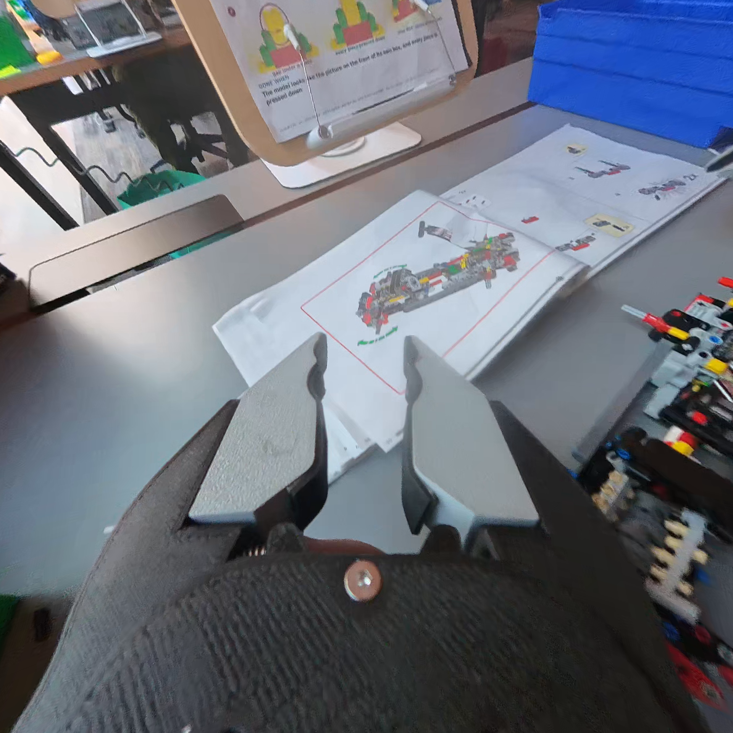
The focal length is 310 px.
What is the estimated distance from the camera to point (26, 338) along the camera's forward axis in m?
0.311

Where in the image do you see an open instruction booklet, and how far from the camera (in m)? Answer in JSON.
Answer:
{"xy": [396, 277], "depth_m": 0.279}

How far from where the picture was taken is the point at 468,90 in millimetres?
555

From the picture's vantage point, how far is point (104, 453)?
9.00 inches

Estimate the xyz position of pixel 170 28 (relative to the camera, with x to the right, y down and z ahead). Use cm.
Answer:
(-68.6, -118.2, 107.7)

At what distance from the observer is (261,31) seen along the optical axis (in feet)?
0.962

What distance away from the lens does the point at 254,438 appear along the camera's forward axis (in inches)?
3.18

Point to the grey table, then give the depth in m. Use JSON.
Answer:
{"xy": [119, 376], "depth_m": 0.268}

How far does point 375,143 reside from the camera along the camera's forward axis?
46.7 centimetres

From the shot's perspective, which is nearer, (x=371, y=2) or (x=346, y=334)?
(x=346, y=334)

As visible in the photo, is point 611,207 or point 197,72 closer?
point 611,207

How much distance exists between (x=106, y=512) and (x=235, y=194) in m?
0.411

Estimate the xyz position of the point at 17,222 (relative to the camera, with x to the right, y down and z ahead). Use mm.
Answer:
(-2256, -931, 1987)

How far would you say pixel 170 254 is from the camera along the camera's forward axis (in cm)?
37.6

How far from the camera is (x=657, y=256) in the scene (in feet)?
0.904

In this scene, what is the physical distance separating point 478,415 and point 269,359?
0.672 feet

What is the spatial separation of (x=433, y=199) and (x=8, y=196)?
3.432m

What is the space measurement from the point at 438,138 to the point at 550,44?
18.9 cm

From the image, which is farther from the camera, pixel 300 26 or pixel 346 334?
pixel 300 26
